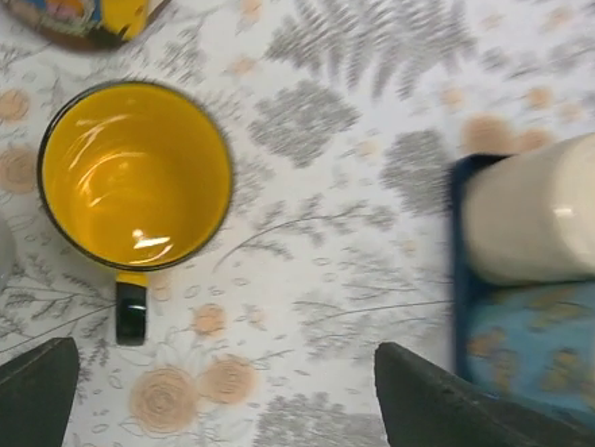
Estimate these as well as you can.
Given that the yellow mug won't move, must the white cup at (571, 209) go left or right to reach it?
Left.

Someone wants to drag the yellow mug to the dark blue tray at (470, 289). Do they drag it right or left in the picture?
Right.

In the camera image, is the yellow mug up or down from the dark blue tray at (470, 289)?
Up.

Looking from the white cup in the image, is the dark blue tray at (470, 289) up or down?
Down.

